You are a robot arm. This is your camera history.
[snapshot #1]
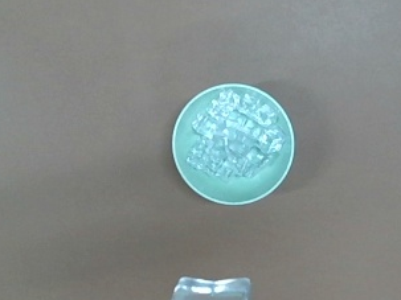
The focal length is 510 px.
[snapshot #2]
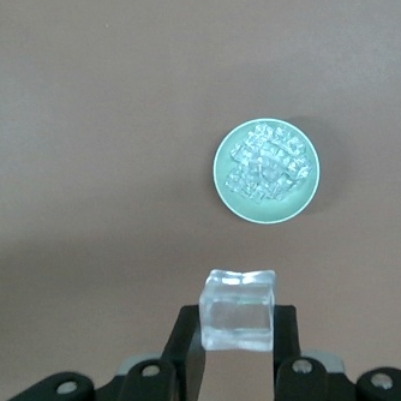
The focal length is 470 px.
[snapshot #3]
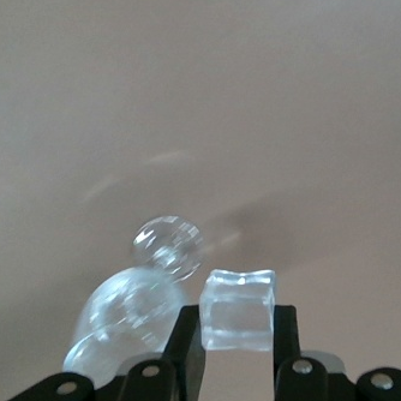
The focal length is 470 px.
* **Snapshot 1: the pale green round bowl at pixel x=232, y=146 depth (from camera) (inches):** 23.2
